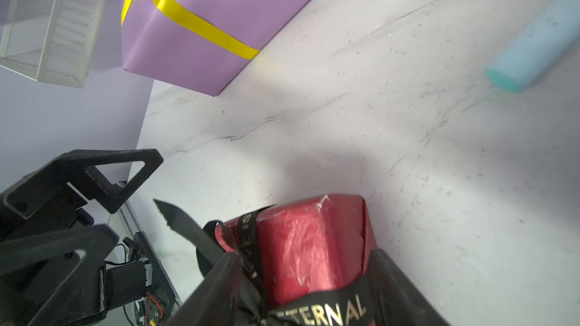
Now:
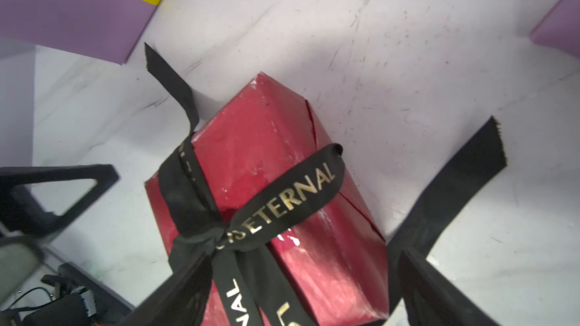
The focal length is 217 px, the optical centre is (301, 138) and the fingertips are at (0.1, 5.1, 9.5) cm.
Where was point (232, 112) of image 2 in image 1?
[296, 219]
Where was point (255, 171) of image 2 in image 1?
[300, 278]
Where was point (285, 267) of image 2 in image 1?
out of view
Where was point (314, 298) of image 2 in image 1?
out of view
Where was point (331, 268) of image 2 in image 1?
out of view
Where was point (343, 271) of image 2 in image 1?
out of view
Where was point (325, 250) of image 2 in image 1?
out of view
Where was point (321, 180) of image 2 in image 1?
[350, 315]
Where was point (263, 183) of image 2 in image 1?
[304, 293]
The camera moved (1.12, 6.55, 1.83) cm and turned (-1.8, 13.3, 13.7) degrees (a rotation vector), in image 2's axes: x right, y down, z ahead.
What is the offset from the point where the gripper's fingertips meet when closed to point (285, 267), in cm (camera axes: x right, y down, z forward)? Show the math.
Match in image 1: out of view, so can't triangulate
Depth ≈ 12.0 cm
Right of the camera ≈ -0.9 cm
Down from the camera ≈ 6.7 cm
Offset = (right, down, depth) - fingertips = (-0.9, 6.7, 12.0) - (0.1, 5.1, 9.5) = (-1.0, 1.6, 2.5) cm
Between the fingers? no
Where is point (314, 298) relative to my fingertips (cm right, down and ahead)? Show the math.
Match in image 1: out of view, so can't triangulate
Depth ≈ 11.3 cm
Right of the camera ≈ 0.6 cm
Down from the camera ≈ 7.8 cm
Offset = (right, down, depth) - fingertips = (0.6, 7.8, 11.3) - (0.1, 5.1, 9.5) = (0.5, 2.7, 1.8) cm
Between the fingers? no
